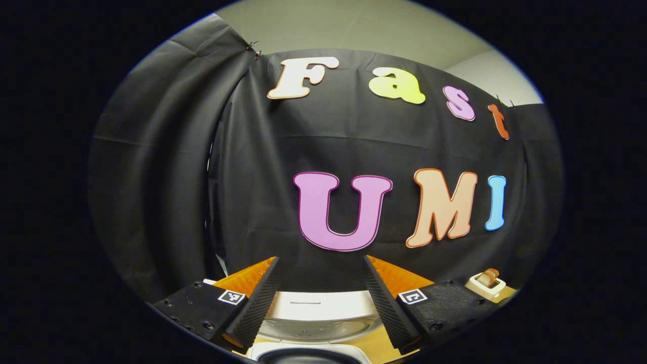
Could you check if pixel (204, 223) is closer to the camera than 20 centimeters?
No
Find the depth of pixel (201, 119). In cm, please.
38.3 centimeters, roughly.
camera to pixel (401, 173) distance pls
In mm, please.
Close to 456 millimeters.
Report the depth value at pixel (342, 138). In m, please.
Depth: 0.492 meters.
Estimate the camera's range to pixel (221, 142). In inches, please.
Roughly 18.4 inches from the viewpoint.
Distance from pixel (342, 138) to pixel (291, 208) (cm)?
It comes to 29.7 centimeters.
